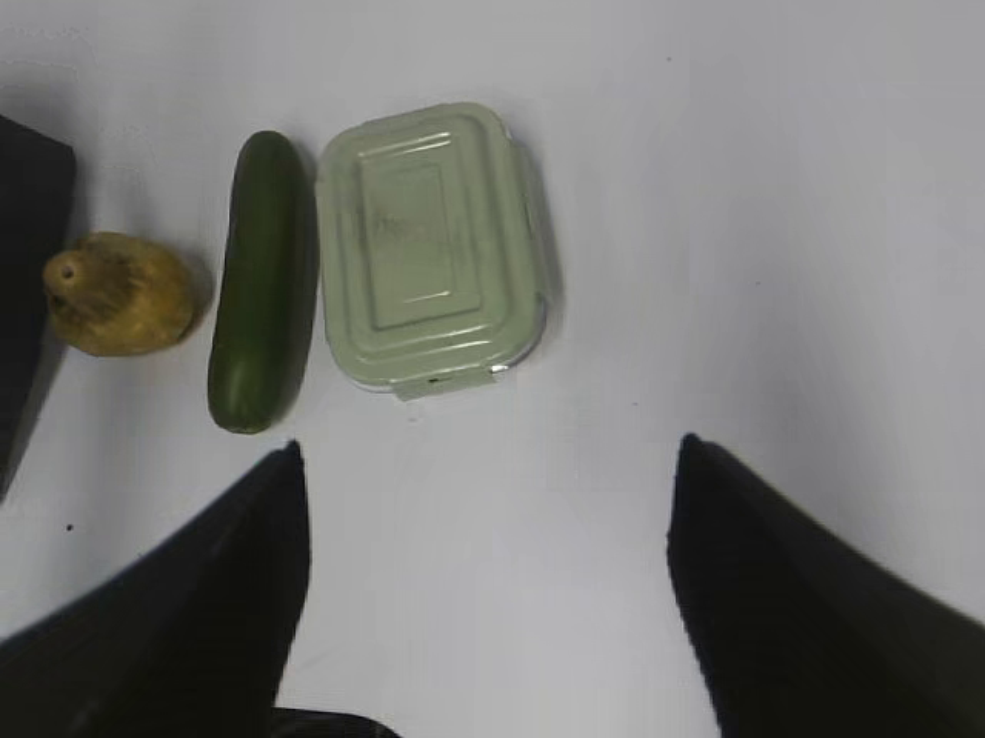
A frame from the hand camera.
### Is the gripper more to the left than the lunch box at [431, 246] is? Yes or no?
no

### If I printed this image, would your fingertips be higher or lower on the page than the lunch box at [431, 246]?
In the image, the fingertips appear lower than the lunch box at [431, 246].

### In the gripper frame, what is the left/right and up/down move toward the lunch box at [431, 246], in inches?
You'd move 0.9 inches left and 1.3 inches down.

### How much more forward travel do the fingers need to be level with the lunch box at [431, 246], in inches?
The lunch box at [431, 246]: 9.4 inches.

